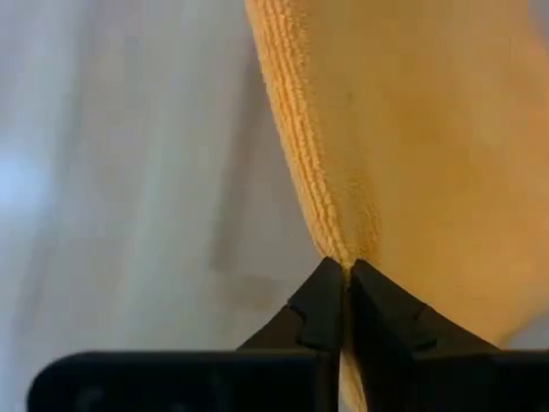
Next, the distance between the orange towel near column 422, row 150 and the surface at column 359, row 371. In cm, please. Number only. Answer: 10.8
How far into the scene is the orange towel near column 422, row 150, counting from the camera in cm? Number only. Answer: 16.1
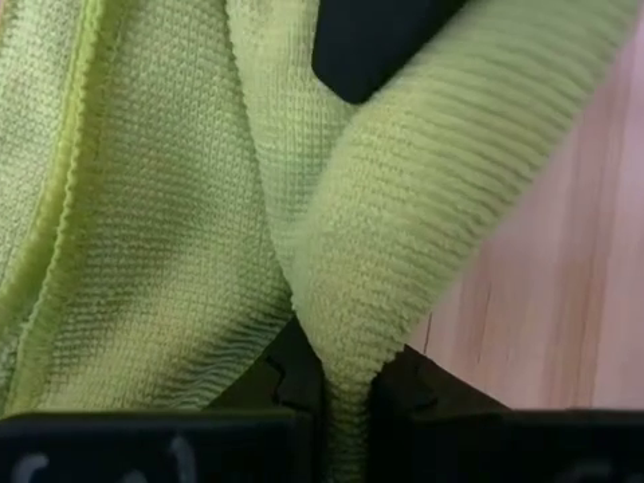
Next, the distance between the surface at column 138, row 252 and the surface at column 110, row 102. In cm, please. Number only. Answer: 3.6
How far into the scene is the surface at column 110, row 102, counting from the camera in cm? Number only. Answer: 9.8
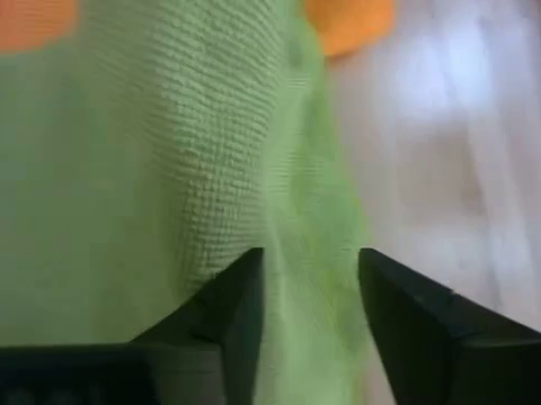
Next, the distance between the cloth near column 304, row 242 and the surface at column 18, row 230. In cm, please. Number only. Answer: 9.5
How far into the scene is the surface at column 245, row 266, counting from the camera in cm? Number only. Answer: 8.9
